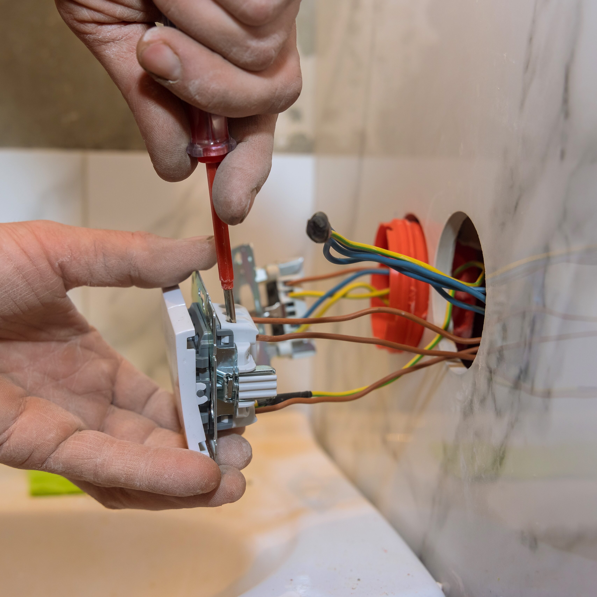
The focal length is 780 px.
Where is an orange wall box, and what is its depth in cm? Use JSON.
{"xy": [400, 284], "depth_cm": 35.9}
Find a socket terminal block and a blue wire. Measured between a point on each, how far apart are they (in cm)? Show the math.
Socket terminal block: at (212, 366), depth ≈ 30.2 cm
Blue wire: at (411, 273), depth ≈ 32.5 cm
Difference across the image ≈ 8.8 cm
Depth difference = 32.5 - 30.2 = 2.3 cm
Total distance = √(difference across the image² + depth difference²) = √(8.8² + 2.3²) = 9.1 cm
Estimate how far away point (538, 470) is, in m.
0.28
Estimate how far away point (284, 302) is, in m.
0.41
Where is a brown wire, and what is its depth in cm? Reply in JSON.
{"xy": [362, 314], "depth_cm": 33.8}
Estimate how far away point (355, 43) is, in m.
0.45
